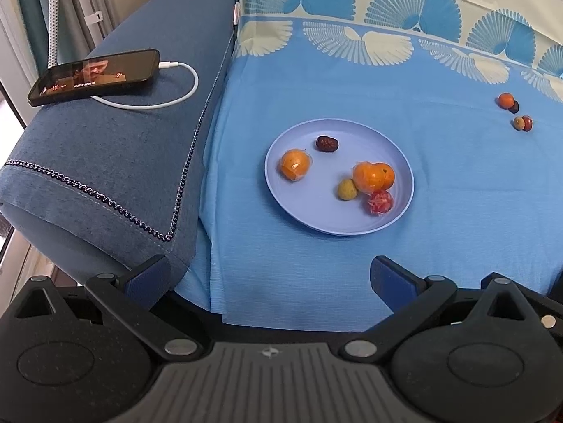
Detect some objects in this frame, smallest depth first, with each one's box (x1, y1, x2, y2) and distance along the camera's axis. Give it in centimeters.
black smartphone: [28, 49, 160, 107]; 29.4 cm
red wrapped candy: [367, 189, 394, 215]; 35.4 cm
orange fruit: [352, 162, 385, 194]; 35.6 cm
yellow-green round fruit: [337, 178, 358, 201]; 37.5 cm
orange fruit: [375, 163, 395, 190]; 38.0 cm
purple plate: [265, 119, 414, 236]; 38.7 cm
orange fruit: [279, 149, 312, 181]; 39.0 cm
brown dried date: [316, 136, 339, 152]; 43.1 cm
orange fruit: [498, 93, 515, 110]; 50.4 cm

